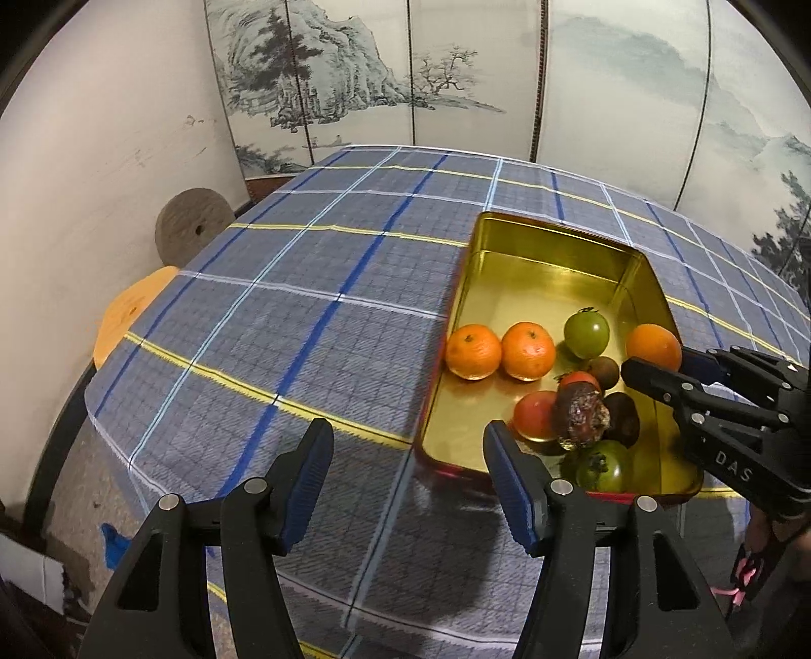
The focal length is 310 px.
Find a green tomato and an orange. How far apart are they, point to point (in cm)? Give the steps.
Green tomato: pixel (587, 332), depth ≈ 19.7 cm
Orange: pixel (471, 349), depth ≈ 19.2 cm
Offset across the image ≈ 9.0 cm
Depth offset = 19.7 − 19.2 = 0.5 cm
Total distance = √(offset across the image² + depth offset²) = √(9.0² + 0.5²) = 9.0 cm
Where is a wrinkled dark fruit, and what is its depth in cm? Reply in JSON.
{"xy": [581, 417], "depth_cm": 13.9}
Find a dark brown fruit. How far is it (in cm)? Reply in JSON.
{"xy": [603, 369], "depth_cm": 18.7}
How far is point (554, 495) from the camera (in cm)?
7.0
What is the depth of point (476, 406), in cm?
19.8
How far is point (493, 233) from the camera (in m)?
0.280
